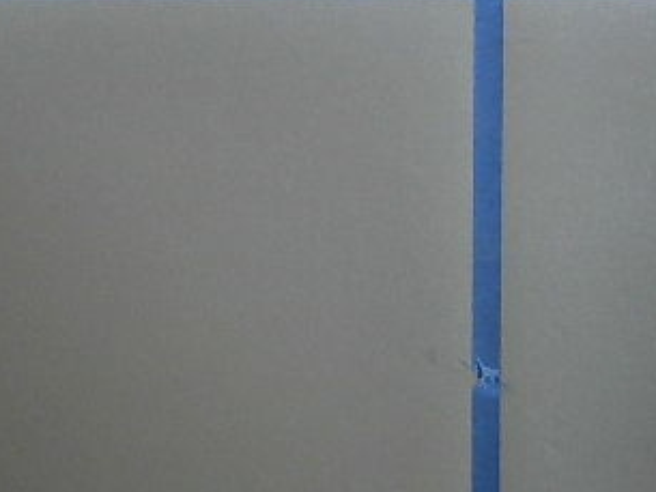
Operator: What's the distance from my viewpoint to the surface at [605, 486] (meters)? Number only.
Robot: 0.344
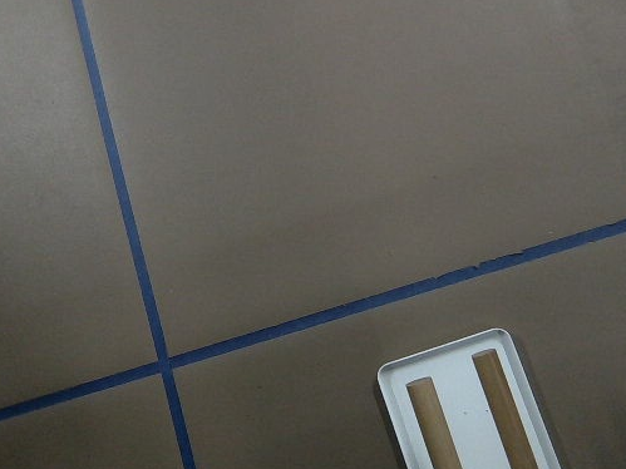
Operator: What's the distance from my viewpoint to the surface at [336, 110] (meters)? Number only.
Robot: 0.489
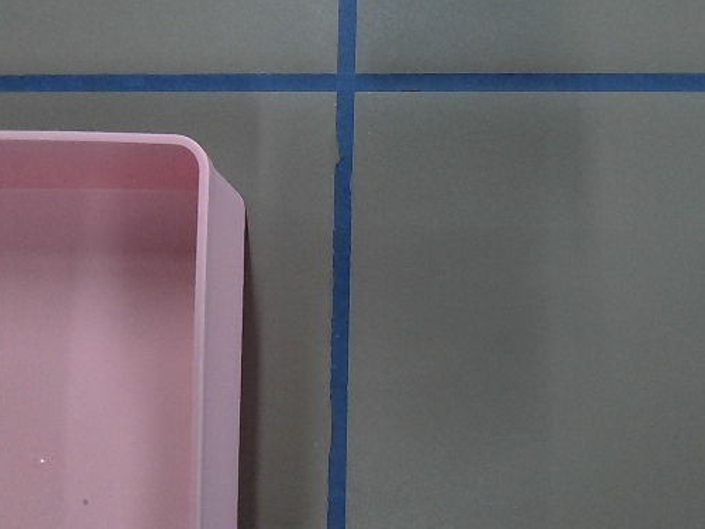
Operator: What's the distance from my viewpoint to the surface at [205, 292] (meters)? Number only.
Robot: 0.265
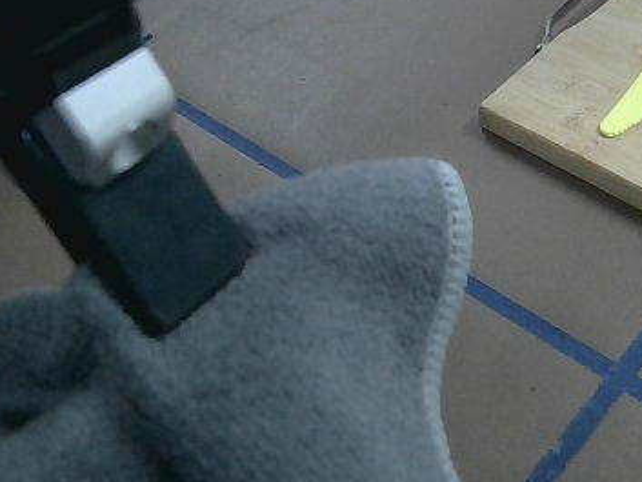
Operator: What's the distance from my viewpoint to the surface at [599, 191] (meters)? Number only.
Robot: 0.443
